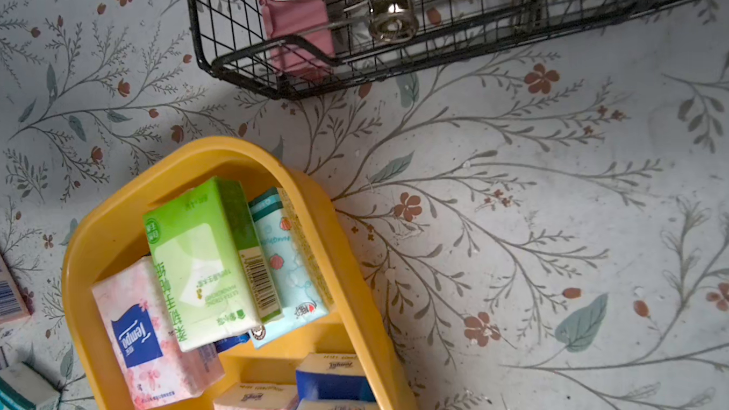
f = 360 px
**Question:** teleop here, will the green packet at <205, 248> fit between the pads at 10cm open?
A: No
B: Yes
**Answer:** B: Yes

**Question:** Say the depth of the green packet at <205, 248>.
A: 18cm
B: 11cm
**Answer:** A: 18cm

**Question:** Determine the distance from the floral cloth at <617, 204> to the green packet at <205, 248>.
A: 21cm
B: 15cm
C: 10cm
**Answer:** A: 21cm

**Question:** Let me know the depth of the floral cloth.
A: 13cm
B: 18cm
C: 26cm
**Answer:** B: 18cm

